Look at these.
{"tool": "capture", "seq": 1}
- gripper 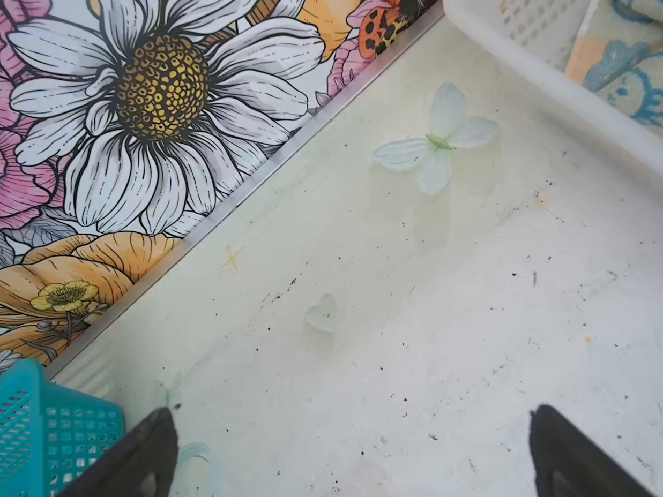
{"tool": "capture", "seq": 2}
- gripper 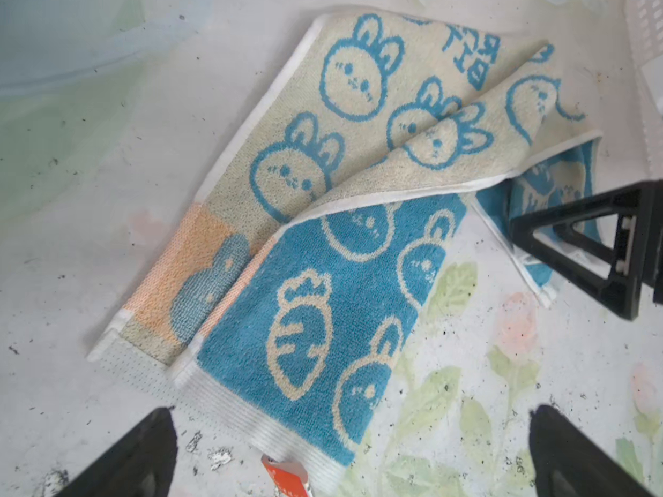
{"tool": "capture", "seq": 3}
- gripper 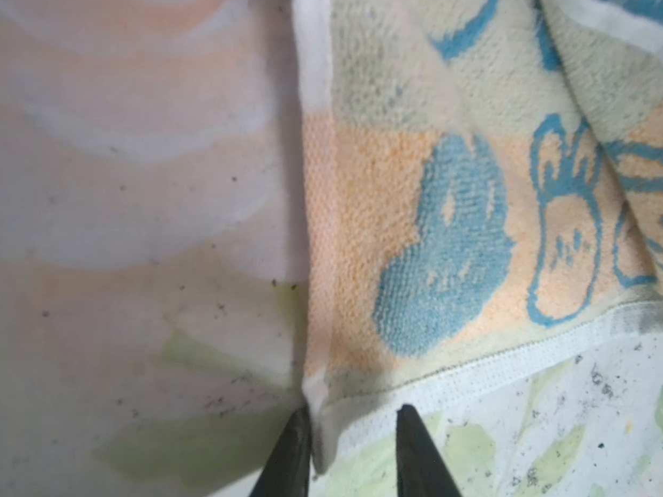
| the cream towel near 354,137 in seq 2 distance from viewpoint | 24 cm |
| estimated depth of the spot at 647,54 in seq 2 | 33 cm |
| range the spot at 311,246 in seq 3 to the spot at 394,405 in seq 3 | 5 cm |
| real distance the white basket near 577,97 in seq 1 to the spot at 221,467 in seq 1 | 39 cm |
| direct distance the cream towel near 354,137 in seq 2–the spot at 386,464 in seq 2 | 19 cm |
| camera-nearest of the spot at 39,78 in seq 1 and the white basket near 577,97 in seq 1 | the white basket near 577,97 in seq 1 |
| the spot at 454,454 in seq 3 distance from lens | 13 cm |
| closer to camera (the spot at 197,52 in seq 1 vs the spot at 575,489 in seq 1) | the spot at 575,489 in seq 1 |
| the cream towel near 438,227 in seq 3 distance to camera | 9 cm |
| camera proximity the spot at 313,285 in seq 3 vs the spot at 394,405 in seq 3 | the spot at 313,285 in seq 3 |
